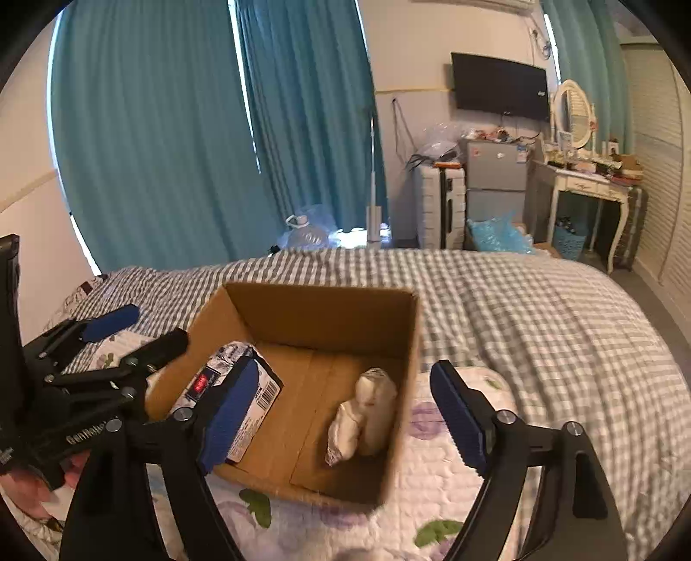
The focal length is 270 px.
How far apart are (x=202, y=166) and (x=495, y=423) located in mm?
1671

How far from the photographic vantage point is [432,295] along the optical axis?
1.300ft

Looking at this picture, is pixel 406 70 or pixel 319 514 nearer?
pixel 319 514

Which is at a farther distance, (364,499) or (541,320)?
(541,320)

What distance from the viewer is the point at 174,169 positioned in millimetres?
1078

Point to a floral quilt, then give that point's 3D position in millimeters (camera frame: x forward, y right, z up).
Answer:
[436, 470], at (205, 89, -176)

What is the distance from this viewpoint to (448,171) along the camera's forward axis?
1.323 metres

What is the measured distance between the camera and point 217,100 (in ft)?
4.158

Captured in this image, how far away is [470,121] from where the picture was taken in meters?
1.416

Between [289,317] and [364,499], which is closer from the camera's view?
[364,499]

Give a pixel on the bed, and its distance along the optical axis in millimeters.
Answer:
(540, 310), 310 millimeters

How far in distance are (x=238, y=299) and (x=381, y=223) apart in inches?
73.53

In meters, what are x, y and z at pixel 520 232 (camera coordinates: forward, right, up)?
(1.136, 0.905, 0.295)

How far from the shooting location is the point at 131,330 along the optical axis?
0.447 m

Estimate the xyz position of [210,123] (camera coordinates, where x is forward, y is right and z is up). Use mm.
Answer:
(1258, -835, 1034)

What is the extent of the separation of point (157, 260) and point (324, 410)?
1207 mm

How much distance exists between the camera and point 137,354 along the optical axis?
11.5 cm

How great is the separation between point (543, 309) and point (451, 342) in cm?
15.9

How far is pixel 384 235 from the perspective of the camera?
2.058m
